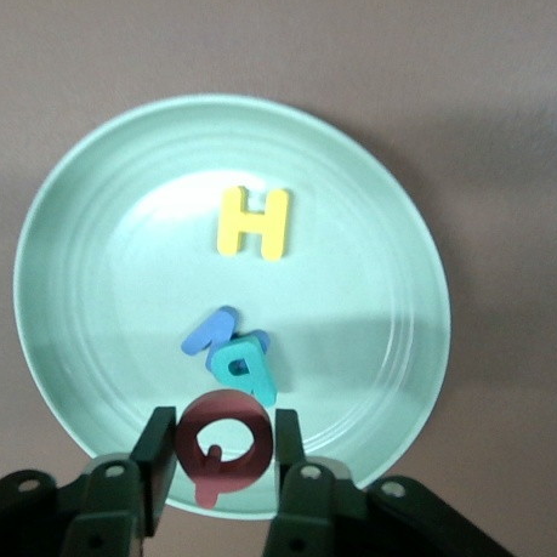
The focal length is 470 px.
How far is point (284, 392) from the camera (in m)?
0.234
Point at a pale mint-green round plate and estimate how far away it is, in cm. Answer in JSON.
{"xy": [121, 271], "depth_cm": 23.5}
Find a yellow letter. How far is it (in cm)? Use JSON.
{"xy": [238, 222], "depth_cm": 21.2}
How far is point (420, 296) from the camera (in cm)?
19.6
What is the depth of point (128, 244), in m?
0.231
